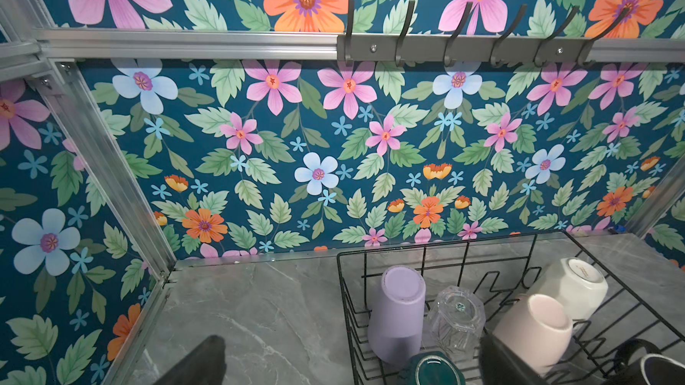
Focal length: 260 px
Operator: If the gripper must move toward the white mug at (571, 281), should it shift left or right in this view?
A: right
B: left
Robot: A
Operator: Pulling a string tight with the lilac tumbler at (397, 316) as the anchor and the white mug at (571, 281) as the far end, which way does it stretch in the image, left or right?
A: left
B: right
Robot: B
